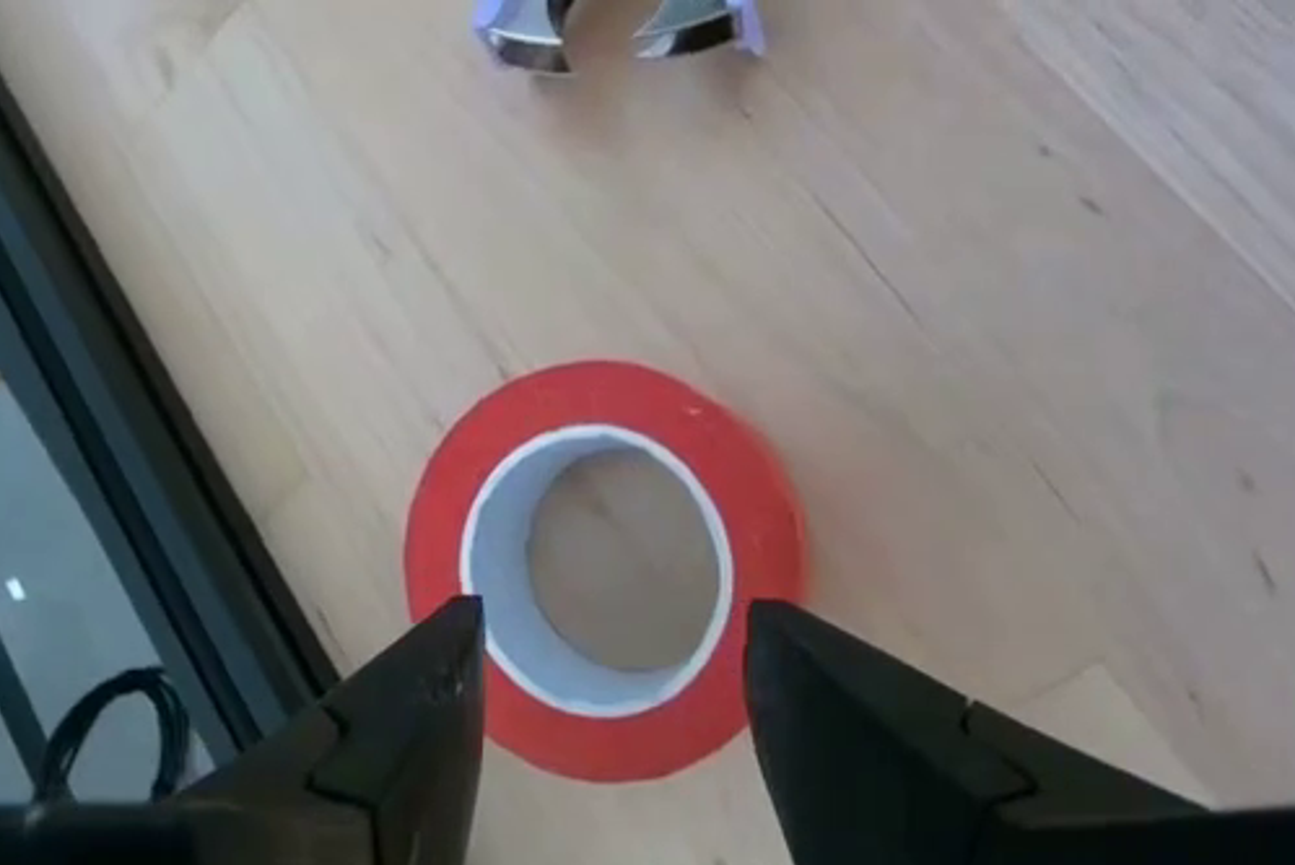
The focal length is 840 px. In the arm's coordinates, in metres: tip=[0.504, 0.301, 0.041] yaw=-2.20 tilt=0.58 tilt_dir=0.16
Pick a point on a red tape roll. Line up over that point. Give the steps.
Red tape roll: at (603, 570)
Where the gripper would land: (677, 600)
Offset right in the image ≈ -0.012 m
Offset up in the image ≈ 0.005 m
Image right, in the arm's axes = (cos(yaw), sin(yaw)) = (cos(-2.20), sin(-2.20)) = (-0.589, -0.808)
Image up, in the arm's axes = (-sin(yaw), cos(yaw)) = (0.808, -0.589)
Move = offset right × image right + offset up × image up = -0.012 × (-0.589, -0.808) + 0.005 × (0.808, -0.589) = (0.011, 0.007) m
New position = tip + move = (0.504, 0.301) + (0.011, 0.007) = (0.515, 0.308) m
Length of the move = √(0.011² + 0.007²) = 0.013 m
Already lined up (within 0.02 m)? 0.013 < 0.02, so yes
